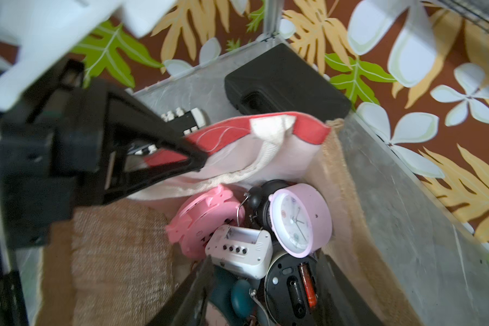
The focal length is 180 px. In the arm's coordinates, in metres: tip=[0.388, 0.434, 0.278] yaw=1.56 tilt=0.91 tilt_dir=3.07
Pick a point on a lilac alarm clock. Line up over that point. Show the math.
Lilac alarm clock: pixel (300, 219)
Spot straight below the gripper: (251, 261)
Gap right in the image ≈ 0.061 m
Gap up in the image ≈ 0.047 m
Image right, in the arm's axes = (cos(yaw), sin(yaw)) = (cos(1.56), sin(1.56)) = (0.011, 1.000)
Image up, in the arm's axes = (-sin(yaw), cos(yaw)) = (-1.000, 0.011)
Move = gap right · image right + gap up · image up = 0.061 · (0.011, 1.000) + 0.047 · (-1.000, 0.011) = (-0.046, 0.062) m
Target = tip + move = (0.388, 0.434) + (-0.046, 0.062) = (0.342, 0.496) m
Distance to move = √((-0.046)² + 0.062²) = 0.077 m
Already lined up (within 0.02 m)? 0.077 ≥ 0.02, so no
